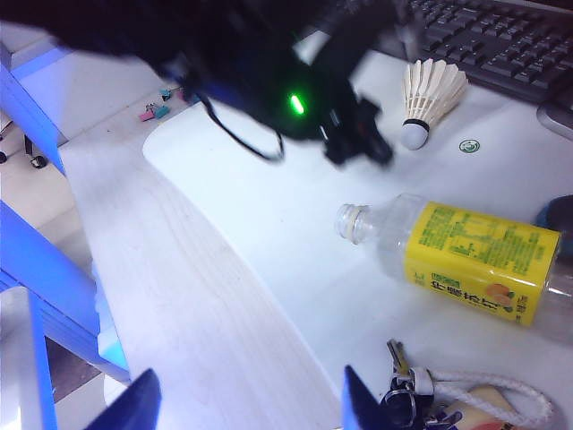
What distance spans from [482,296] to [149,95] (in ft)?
2.26

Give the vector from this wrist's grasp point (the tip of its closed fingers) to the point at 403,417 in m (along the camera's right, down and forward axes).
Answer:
(0.076, 0.084, 0.149)

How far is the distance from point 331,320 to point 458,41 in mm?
359

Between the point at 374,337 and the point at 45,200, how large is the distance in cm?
224.9

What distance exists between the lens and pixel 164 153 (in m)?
0.54

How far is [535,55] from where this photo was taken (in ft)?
1.36

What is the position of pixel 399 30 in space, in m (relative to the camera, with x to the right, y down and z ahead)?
(0.077, -0.130, 0.290)

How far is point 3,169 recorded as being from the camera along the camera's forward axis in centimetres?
246.5

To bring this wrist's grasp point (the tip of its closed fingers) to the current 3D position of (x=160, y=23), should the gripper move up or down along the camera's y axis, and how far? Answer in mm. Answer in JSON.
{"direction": "up", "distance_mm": 142}

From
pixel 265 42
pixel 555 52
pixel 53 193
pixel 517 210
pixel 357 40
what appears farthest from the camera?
pixel 53 193

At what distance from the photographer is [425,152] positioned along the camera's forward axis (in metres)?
0.41

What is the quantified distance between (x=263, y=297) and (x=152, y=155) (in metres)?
0.26

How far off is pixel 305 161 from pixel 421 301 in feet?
0.68

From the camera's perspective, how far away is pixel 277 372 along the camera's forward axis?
1.199 feet

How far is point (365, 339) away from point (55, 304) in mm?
990

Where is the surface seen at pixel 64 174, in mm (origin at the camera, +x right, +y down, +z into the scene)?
(-383, -66, 689)

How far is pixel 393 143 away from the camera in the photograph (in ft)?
1.42

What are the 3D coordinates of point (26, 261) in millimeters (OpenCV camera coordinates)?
(-666, 119, 1028)

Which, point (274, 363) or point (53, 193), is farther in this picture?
point (53, 193)

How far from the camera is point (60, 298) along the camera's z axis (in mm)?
1073

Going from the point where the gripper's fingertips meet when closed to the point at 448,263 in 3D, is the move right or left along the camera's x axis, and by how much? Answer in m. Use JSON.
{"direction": "right", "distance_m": 0.112}

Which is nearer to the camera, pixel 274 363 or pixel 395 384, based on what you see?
pixel 395 384

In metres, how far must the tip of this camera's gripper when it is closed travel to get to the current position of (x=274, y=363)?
0.29

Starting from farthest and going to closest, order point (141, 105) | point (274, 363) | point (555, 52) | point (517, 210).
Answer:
point (141, 105), point (555, 52), point (274, 363), point (517, 210)

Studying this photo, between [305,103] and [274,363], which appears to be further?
[274,363]

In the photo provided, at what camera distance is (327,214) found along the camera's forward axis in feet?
1.30

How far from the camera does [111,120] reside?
2.458 ft
